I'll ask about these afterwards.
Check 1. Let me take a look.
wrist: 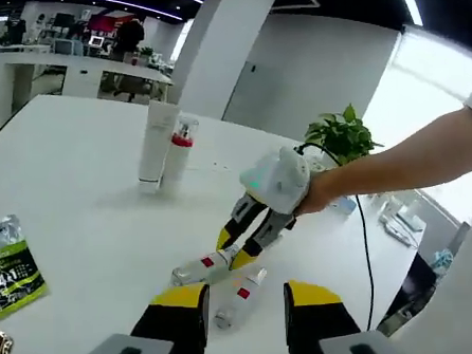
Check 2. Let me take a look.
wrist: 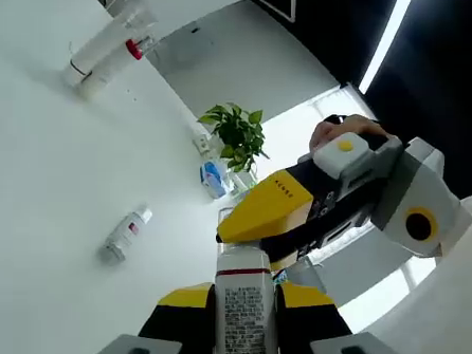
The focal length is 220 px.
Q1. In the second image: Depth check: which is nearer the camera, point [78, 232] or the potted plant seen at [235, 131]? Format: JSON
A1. {"answer": "point [78, 232]"}

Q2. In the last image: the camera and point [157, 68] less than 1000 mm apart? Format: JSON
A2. {"answer": false}

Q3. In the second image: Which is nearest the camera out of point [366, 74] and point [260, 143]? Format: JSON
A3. {"answer": "point [260, 143]"}

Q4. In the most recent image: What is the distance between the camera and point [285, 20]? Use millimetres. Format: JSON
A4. {"answer_mm": 2870}

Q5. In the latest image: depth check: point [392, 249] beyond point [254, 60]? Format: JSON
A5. {"answer": false}

